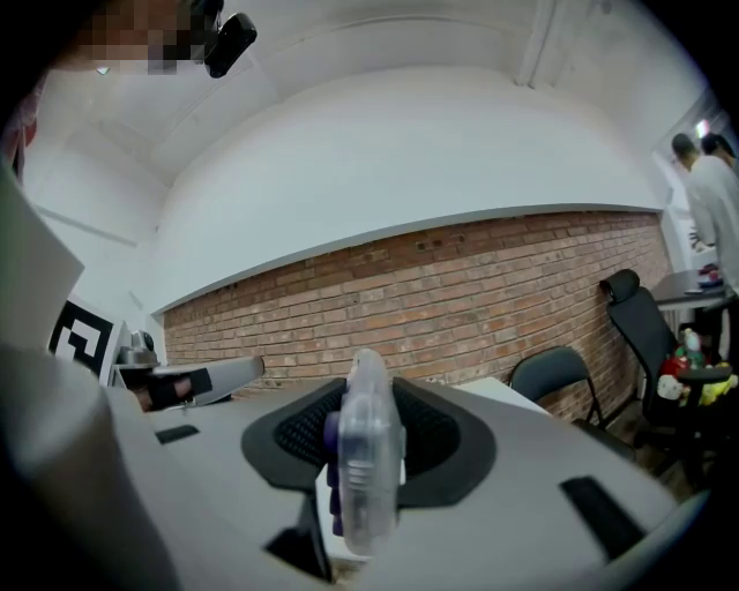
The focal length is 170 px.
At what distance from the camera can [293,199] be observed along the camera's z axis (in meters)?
0.717

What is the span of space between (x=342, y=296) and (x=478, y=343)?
614mm

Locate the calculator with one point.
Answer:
(366, 453)

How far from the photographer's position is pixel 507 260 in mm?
654

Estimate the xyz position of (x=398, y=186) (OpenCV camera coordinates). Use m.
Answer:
(0.118, -0.435, 0.637)

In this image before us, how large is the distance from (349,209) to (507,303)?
77.1cm

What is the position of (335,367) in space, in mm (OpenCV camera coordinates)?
(-151, 327, 725)

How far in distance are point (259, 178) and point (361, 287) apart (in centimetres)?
87.7

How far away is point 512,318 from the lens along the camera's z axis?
2.035ft

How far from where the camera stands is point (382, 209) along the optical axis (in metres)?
0.634

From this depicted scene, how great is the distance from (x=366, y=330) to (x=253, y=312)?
632 millimetres

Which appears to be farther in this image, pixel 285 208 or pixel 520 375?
pixel 285 208

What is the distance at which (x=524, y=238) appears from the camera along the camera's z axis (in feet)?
2.121

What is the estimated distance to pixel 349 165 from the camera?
2.277ft

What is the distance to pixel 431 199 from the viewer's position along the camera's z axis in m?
0.608

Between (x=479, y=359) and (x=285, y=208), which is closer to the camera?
(x=479, y=359)

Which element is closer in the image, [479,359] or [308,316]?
[479,359]

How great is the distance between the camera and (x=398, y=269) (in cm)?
73.5
